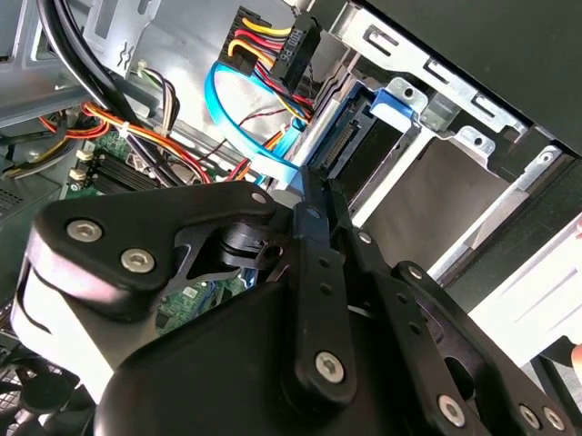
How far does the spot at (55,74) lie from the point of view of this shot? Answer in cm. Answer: 22.5
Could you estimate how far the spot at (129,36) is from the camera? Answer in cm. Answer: 22.8
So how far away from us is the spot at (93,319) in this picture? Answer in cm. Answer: 6.9
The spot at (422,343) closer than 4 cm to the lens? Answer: No
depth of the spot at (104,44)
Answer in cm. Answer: 23.0
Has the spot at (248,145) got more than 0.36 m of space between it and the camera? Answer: No
